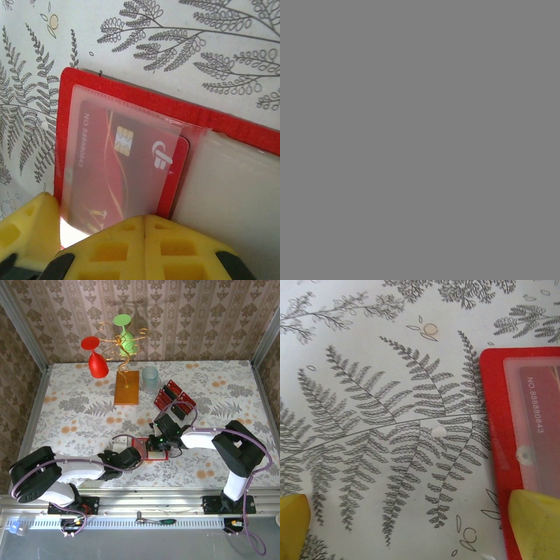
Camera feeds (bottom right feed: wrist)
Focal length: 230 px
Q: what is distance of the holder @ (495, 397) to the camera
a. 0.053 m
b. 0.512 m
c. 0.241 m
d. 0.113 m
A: d
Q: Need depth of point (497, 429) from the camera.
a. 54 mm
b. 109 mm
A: b
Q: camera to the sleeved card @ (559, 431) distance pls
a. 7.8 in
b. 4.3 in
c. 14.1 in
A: b
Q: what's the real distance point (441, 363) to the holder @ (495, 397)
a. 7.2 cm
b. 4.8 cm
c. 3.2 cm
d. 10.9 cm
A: c
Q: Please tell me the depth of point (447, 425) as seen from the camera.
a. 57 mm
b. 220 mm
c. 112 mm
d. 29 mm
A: c
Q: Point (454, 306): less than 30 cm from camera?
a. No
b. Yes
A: b
